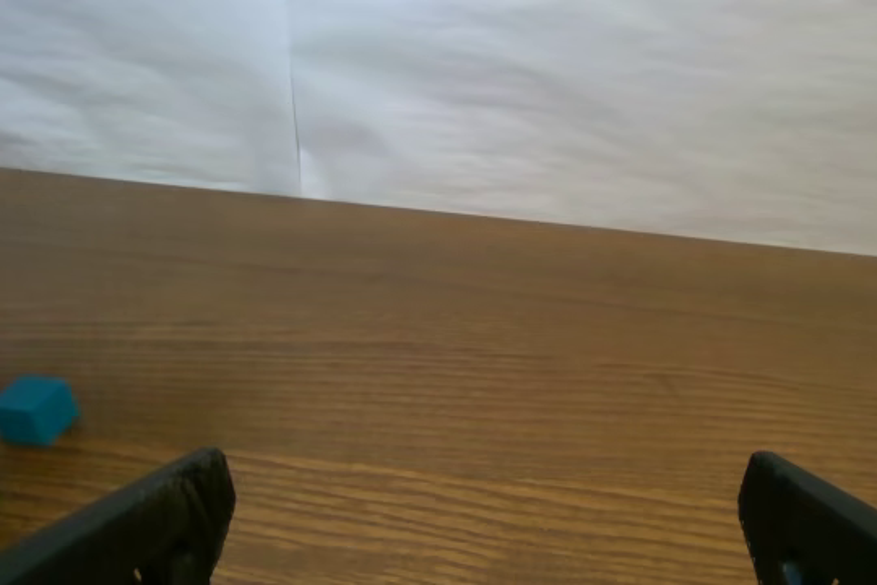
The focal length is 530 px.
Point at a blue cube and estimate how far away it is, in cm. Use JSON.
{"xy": [33, 408], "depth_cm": 29.1}
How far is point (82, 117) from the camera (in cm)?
60.2
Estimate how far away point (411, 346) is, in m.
0.413
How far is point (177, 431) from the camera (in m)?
0.319
